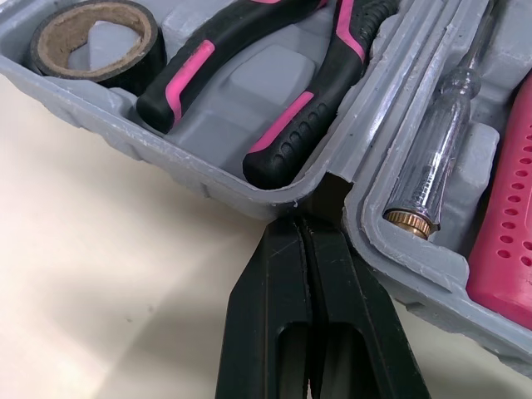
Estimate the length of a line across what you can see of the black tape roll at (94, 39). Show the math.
Actual size ≈ 4.3 cm
Edges: (37, 26), (163, 55)
Size in pixels = √((163 − 37)² + (55 − 26)²) = 129 px
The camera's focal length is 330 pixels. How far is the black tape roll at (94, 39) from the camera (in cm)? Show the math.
Distance from the camera = focal length × actual size ÷ size in pixels = 330 × 4.3 ÷ 129 = 11.0 cm
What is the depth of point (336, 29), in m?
0.112
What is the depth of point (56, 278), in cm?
10.3
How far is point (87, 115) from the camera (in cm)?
8.8
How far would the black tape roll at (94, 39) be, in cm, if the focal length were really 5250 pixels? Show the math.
Distance from the camera = focal length × actual size ÷ size in pixels = 5250 × 4.3 ÷ 129 = 175.0 cm
